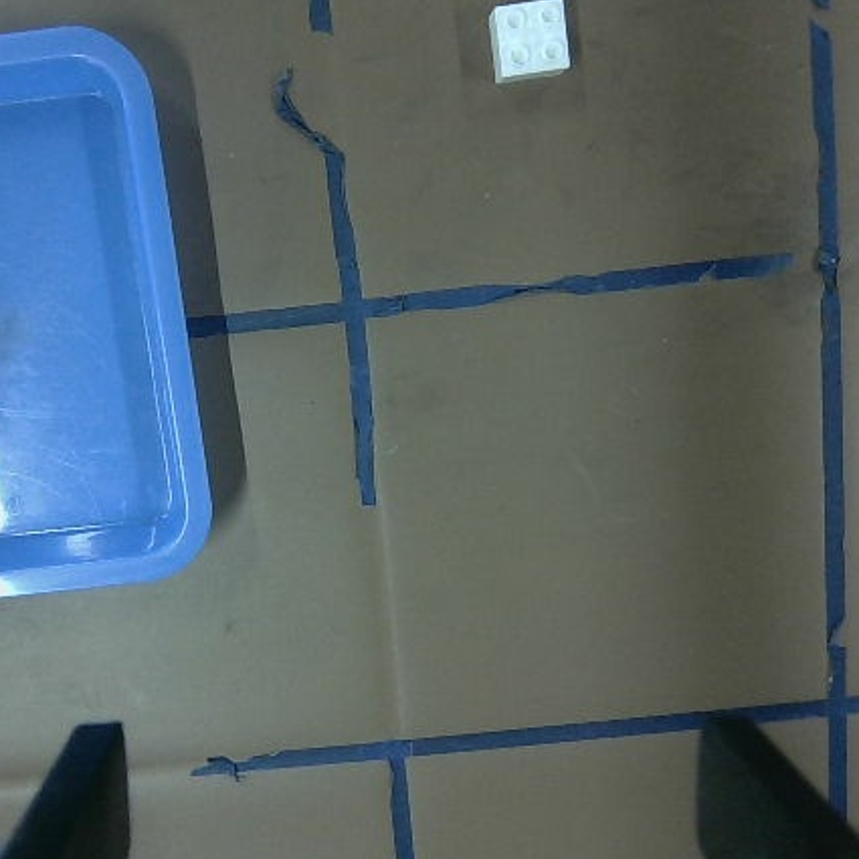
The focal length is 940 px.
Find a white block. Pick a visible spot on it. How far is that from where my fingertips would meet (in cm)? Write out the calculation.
Where the fingertips would meet: at (406, 738), depth ~ 16.0 cm
White block: at (528, 31), depth ~ 43.3 cm
Forward = object depth - fingertip depth = 43.3 - 16.0 = 27.3 cm
Right of the fingertips ~ 7.6 cm
Down from the fingertips ~ -22.8 cm
Straight-line distance = sqrt(forward**2 + right**2 + down**2) = sqrt(27.3**2 + 7.6**2 + (-22.8)**2) = 36.4 cm
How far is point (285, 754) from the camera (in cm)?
51.5
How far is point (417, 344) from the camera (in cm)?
47.7
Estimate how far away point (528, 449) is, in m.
0.485
